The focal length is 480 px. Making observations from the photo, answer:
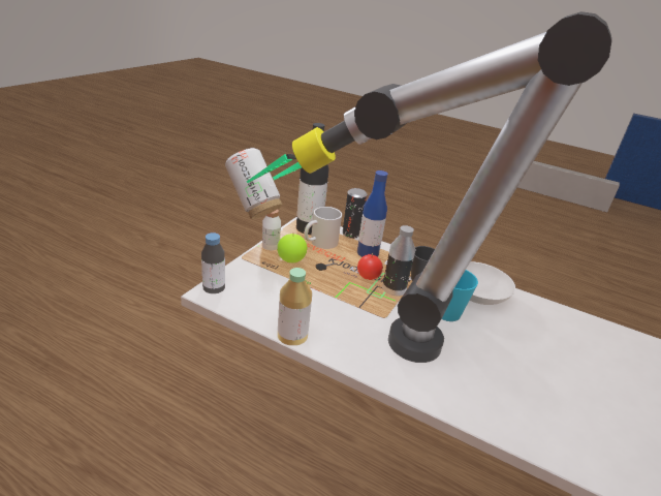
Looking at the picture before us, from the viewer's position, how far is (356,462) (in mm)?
1566

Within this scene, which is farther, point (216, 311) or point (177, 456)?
point (177, 456)

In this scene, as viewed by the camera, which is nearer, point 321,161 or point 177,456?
point 321,161

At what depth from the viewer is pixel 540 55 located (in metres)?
0.630

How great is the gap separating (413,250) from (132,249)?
185.6cm

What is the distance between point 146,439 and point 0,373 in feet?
2.082

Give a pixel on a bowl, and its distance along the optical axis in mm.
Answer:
[491, 284], 1199 mm

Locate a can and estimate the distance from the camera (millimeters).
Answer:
(353, 213), 1294 millimeters

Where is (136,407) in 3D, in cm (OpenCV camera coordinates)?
(-67.2, 55.4, 165.7)

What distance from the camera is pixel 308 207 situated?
1.289m

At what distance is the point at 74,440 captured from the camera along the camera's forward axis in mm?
1526

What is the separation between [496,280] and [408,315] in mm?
396

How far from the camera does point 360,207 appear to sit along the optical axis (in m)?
1.288

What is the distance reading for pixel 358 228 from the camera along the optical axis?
1.325m

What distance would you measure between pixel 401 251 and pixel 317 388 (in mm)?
937

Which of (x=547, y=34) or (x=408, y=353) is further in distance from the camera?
(x=408, y=353)

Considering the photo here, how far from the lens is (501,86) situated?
0.707 metres

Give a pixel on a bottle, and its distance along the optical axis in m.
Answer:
(374, 218), 1.195 m

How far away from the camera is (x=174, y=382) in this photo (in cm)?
176.7

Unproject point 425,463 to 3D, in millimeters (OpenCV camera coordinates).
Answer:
(315, 717, 1589)
